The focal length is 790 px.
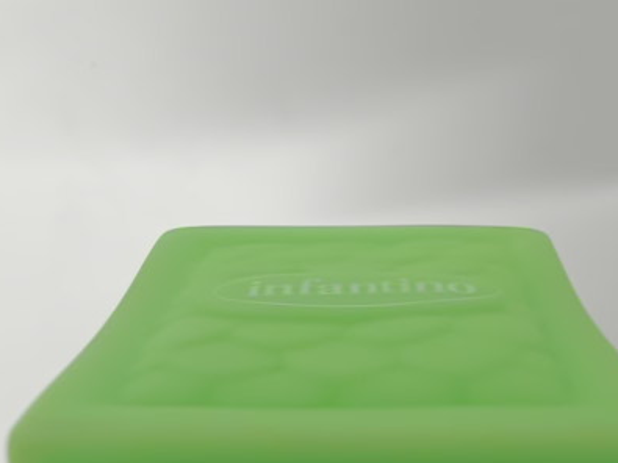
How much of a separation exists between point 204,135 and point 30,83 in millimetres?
52

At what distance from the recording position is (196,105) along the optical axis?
9.34 inches

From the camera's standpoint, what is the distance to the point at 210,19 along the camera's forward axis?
230 millimetres

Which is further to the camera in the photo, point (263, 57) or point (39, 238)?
point (39, 238)

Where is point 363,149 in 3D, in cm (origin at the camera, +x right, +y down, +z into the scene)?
(1.6, -2.5, 23.7)

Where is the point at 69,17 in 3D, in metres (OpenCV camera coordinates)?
(-0.068, -0.061, 0.233)

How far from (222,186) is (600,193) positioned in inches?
4.50

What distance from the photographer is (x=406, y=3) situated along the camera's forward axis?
0.224 m

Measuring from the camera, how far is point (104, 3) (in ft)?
0.758

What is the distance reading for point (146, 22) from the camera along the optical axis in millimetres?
232

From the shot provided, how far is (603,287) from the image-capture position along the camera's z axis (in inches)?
9.54

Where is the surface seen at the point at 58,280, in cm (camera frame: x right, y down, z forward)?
(-7.8, 1.5, 25.7)

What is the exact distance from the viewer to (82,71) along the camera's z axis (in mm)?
237

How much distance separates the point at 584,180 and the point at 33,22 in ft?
0.549

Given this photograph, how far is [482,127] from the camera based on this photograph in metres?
0.232

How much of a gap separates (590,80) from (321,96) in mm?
78

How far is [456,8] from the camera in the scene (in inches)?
8.78

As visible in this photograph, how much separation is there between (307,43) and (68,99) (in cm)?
7.3

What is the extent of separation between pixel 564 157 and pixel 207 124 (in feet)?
0.351

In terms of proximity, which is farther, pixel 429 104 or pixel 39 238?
pixel 39 238
